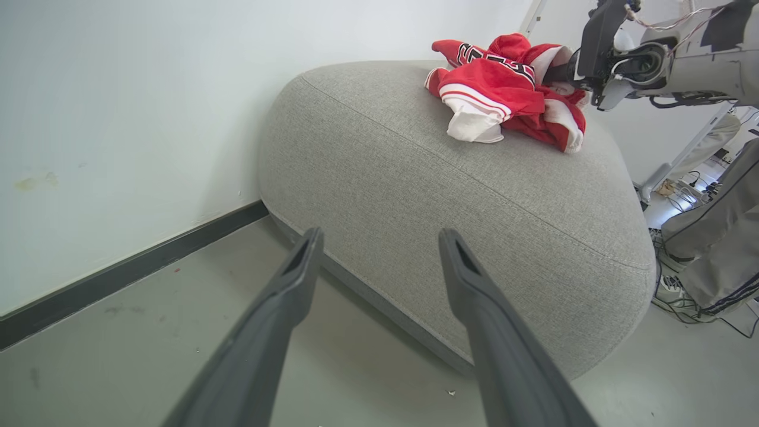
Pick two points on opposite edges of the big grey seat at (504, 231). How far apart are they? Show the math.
Actual span ≈ 52.2 cm
Opposite edges: (258, 152), (655, 281)
Span in pixels = sqrt((655 - 258)^2 + (281 - 152)^2) = 417 px
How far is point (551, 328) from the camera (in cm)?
30.3
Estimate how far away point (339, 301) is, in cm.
51.2
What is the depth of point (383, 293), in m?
0.411
